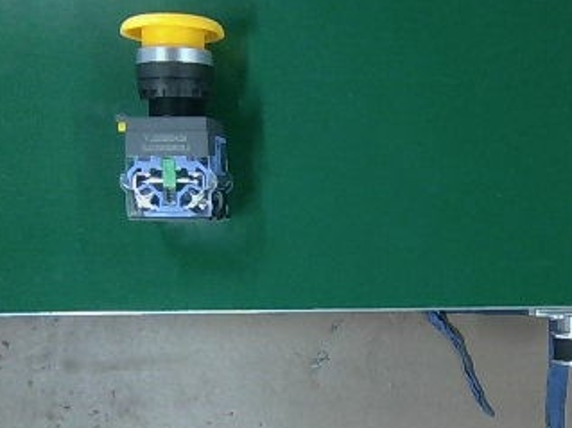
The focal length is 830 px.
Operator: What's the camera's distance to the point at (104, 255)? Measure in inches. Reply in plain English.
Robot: I'd estimate 14.0 inches.
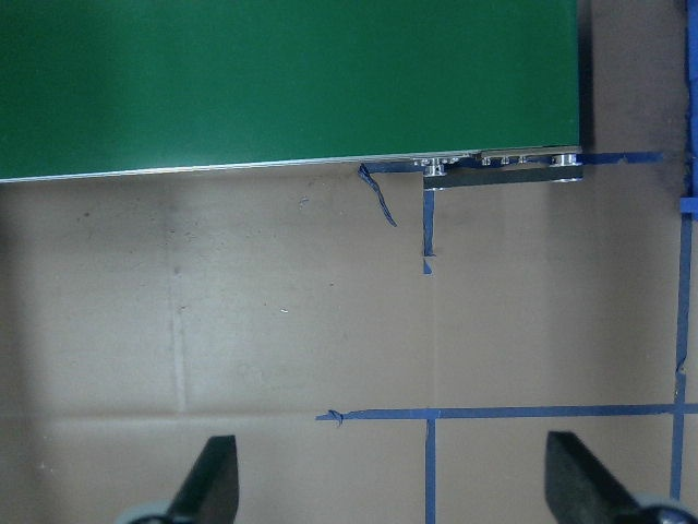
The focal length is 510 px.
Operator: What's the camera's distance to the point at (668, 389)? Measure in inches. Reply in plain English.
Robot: I'd estimate 19.1 inches.
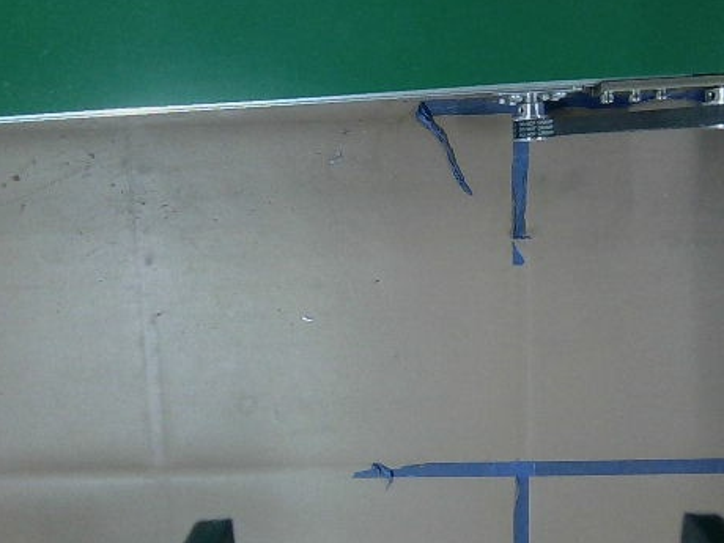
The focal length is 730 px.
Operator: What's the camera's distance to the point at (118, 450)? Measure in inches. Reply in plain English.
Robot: I'd estimate 19.9 inches.
